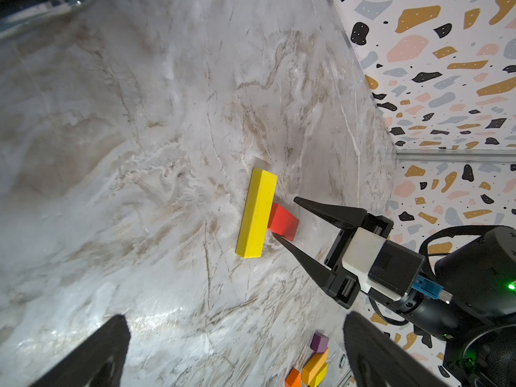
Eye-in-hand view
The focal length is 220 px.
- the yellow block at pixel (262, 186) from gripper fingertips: 152 mm
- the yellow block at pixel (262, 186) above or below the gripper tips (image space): above
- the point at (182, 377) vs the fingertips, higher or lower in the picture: lower
